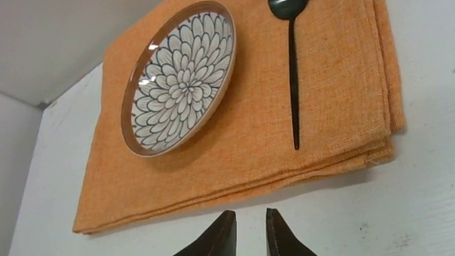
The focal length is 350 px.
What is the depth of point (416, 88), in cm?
27.0
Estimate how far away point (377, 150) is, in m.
0.259
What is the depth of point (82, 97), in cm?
69.3
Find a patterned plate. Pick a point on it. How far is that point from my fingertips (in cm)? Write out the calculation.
Where the fingertips would meet: pixel (250, 217), depth ≈ 14.9 cm
Patterned plate: pixel (179, 77), depth ≈ 45.6 cm
Forward = object depth - fingertip depth = 45.6 - 14.9 = 30.7 cm
Right of the fingertips ≈ -10.4 cm
Down from the fingertips ≈ -14.4 cm
Distance = sqrt(forward^2 + right^2 + down^2) = sqrt(30.7^2 + (-10.4)^2 + (-14.4)^2) = 35.5 cm
